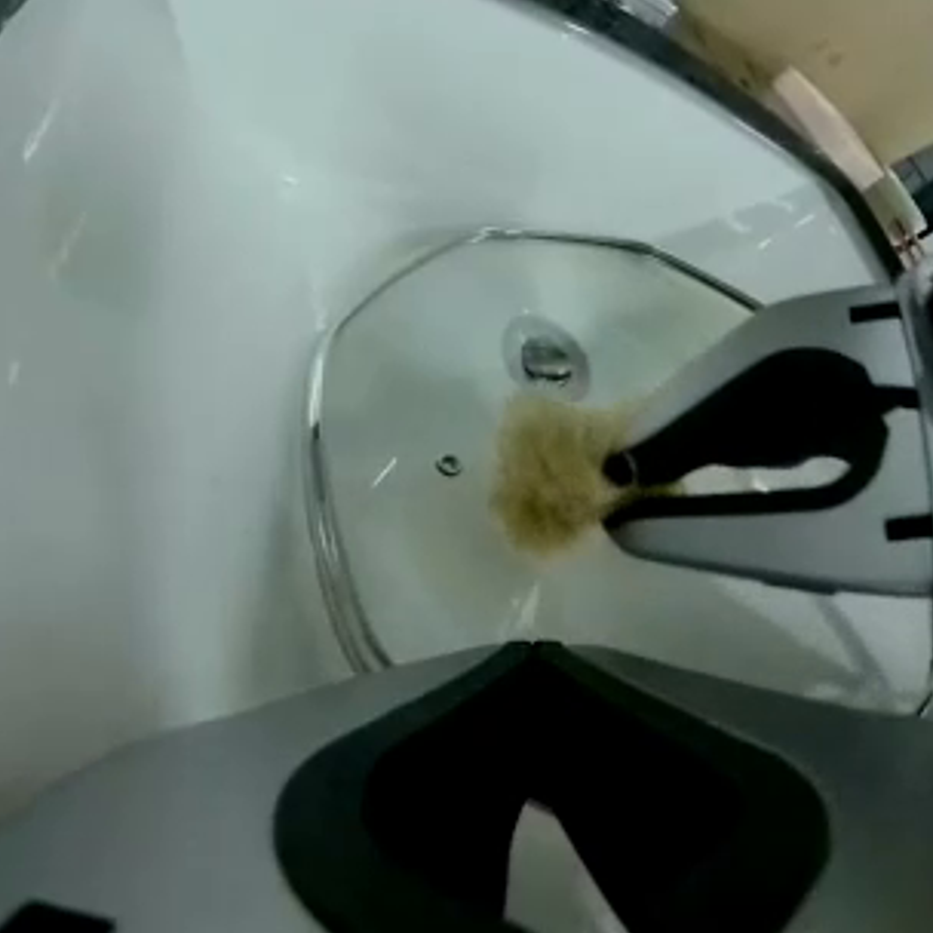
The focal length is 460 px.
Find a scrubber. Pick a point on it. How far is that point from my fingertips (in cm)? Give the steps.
Where the fingertips would meet: pixel (555, 636), depth ≈ 11.0 cm
Scrubber: pixel (538, 480), depth ≈ 15.0 cm
Ahead = object depth − fingertip depth = 15.0 − 11.0 = 4.0 cm
Right of the fingertips ≈ -0.3 cm
Down from the fingertips ≈ -3.5 cm
Distance = √(ahead² + right² + down²) = √(4.0² + (-0.3)² + (-3.5)²) = 5.3 cm
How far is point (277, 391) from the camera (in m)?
0.145
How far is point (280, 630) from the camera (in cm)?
10.9
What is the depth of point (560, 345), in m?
0.285
